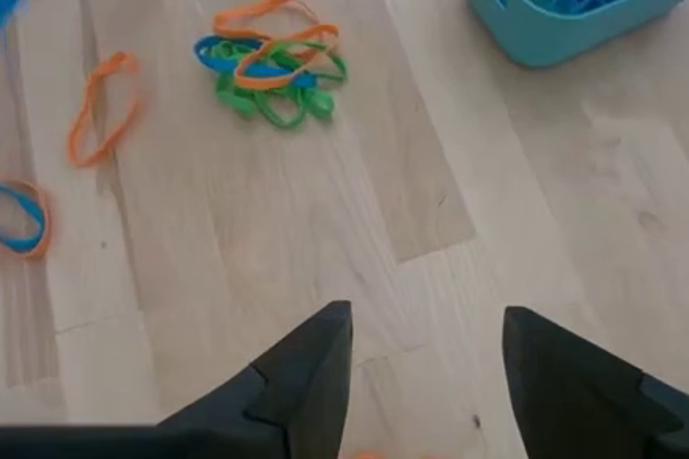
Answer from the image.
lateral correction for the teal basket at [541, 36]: right
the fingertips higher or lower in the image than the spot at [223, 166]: lower
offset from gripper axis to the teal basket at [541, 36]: right by 78 millimetres, up by 60 millimetres
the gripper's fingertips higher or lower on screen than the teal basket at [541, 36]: lower
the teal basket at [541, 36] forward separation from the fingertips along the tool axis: 209 millimetres
